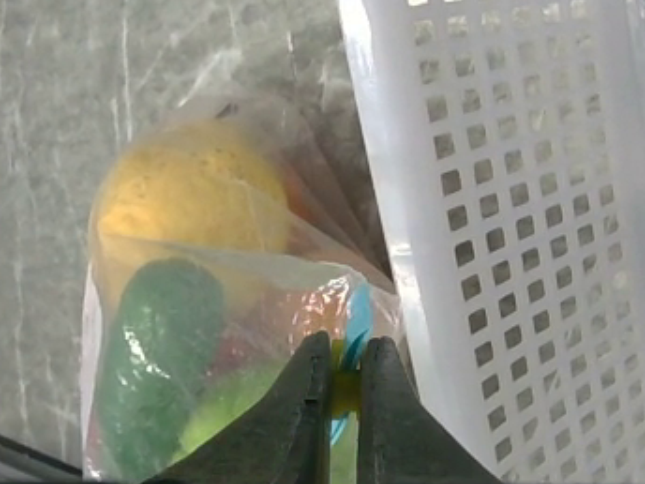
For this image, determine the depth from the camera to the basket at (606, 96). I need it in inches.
9.5 inches

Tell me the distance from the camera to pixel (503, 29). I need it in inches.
8.5 inches

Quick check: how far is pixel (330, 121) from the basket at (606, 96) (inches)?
5.4 inches

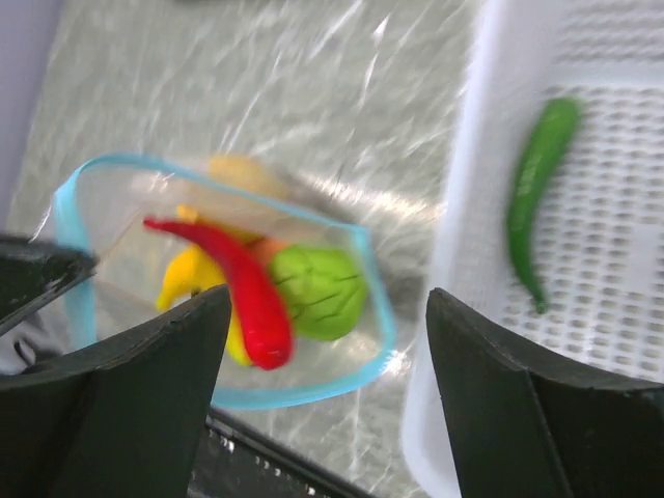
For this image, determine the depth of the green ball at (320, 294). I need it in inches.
10.1 inches

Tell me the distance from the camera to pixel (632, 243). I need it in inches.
11.7 inches

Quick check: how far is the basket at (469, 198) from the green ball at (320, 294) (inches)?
4.4 inches

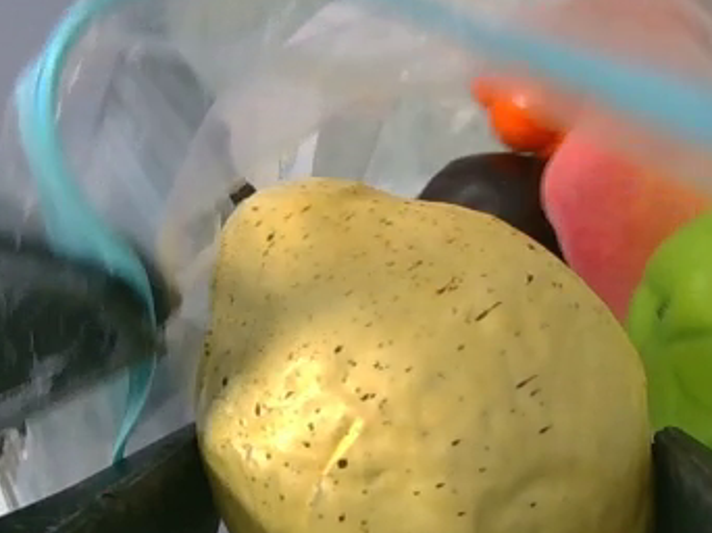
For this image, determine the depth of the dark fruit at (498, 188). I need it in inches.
11.1 inches

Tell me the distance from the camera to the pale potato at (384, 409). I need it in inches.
4.3 inches

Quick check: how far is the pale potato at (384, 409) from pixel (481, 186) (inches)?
7.4 inches

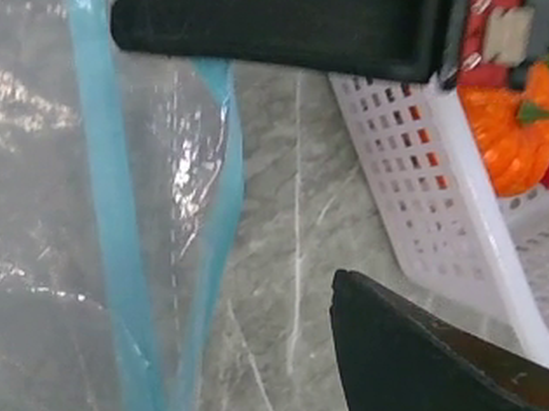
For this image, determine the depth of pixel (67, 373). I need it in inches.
11.2 inches

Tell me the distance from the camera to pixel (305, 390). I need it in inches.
13.6 inches

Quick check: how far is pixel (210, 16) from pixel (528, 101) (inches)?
9.3 inches

